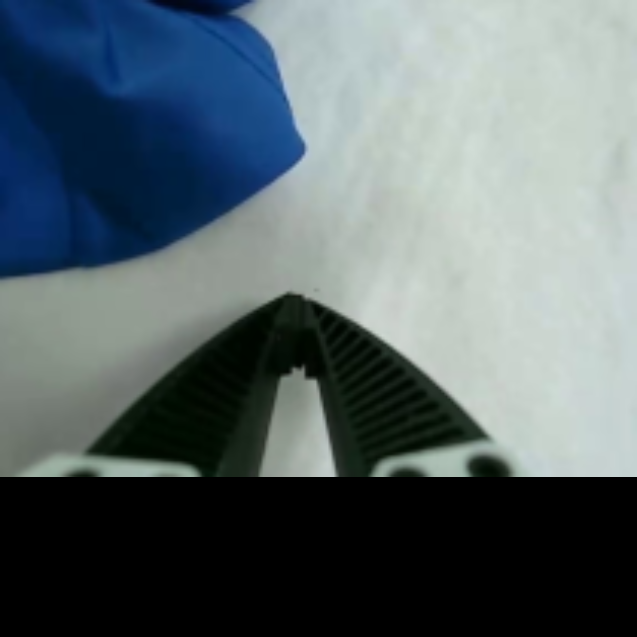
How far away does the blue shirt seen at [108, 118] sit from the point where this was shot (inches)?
4.3
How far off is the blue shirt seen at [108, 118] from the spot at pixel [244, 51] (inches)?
1.5
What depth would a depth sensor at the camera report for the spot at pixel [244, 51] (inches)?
4.9
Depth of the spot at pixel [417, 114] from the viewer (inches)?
5.4
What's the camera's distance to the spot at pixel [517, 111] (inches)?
5.2
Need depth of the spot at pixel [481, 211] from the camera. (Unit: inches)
5.2
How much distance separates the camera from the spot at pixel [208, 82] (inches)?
4.5
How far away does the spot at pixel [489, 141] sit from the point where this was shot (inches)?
5.3
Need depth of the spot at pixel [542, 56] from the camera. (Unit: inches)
5.2
